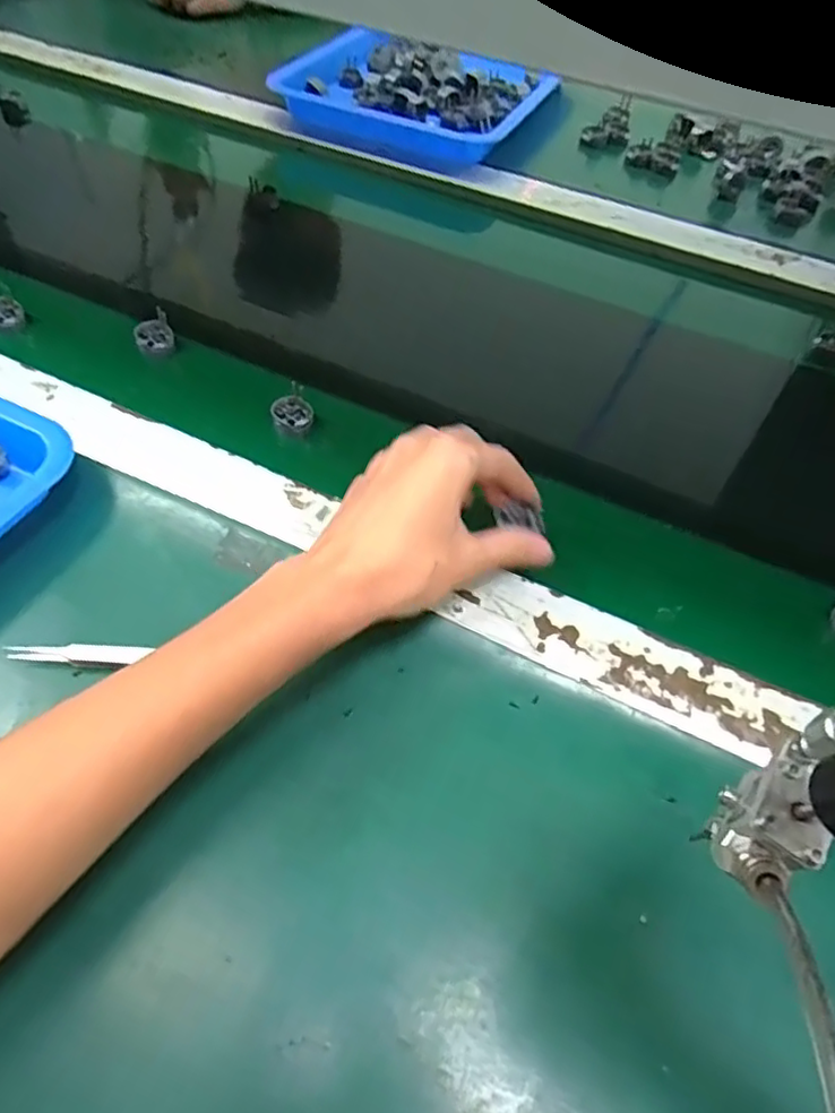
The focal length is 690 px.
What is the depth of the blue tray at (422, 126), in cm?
77.3
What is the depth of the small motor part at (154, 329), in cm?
51.3
